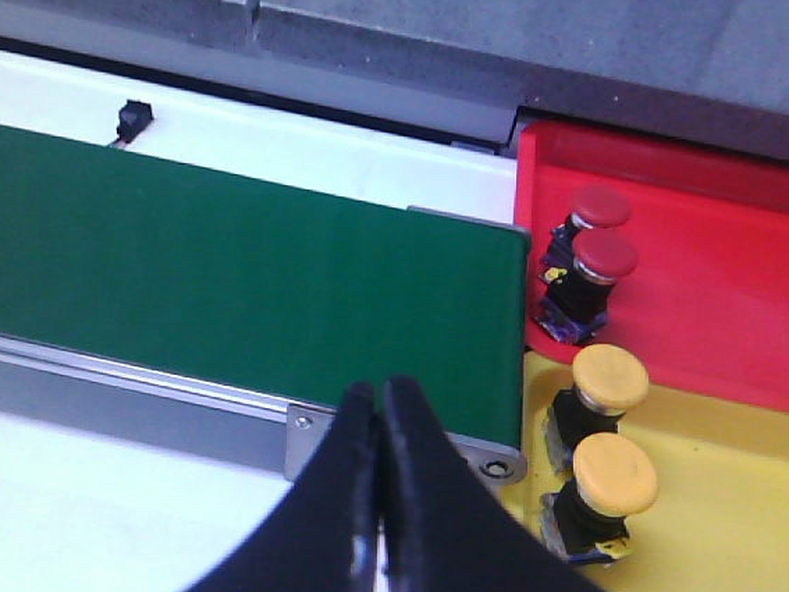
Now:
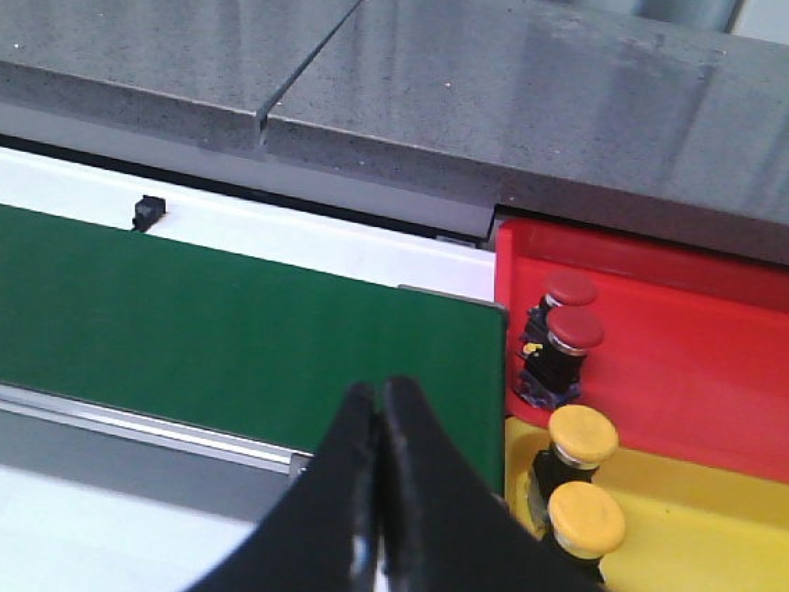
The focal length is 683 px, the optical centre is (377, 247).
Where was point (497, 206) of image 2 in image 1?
[520, 108]
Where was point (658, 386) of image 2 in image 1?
[691, 309]
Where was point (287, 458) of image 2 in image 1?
[284, 408]
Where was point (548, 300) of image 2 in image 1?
[575, 220]
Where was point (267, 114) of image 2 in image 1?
[260, 3]
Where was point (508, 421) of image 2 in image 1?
[527, 356]
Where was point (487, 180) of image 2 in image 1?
[510, 77]
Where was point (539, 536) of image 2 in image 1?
[557, 485]
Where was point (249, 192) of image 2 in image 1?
[244, 94]
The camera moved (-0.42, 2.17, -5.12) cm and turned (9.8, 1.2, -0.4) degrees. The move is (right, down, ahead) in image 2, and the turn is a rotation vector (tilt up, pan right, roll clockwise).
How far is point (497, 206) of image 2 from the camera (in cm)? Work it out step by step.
Match in image 1: (520, 108)
Lens distortion: small
Corrected for the turn = (520, 108) rotated by (-9.8, -1.2, 0.4) degrees = (503, 228)
Disparity in y = 228 - 206 = 22 px
Pixels from centre = 228 - 247 = -19 px
Depth = (focal length × move down - pixels from centre × move ahead) / disparity = (683 × 2.17 - (-19) × (-5.12)) / 22 = (1482.11 - 97.28) / 22 = 1384.83 / 22 = 62.9 cm
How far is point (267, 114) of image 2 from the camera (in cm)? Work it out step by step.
Match in image 1: (260, 3)
Lens distortion: small
Corrected for the turn = (260, 3) rotated by (-9.8, -1.2, 0.4) degrees = (252, 127)
Disparity in x = 252 - 267 = -15 px
Pixels from centre = 252 - 377 = -125 px
Depth = (focal length × move right - pixels from centre × move ahead) / disparity = (683 × (-0.42) - (-125) × (-5.12)) / (-15) = (-286.86 - 640) / (-15) = -926.86 / (-15) = 61.8 cm
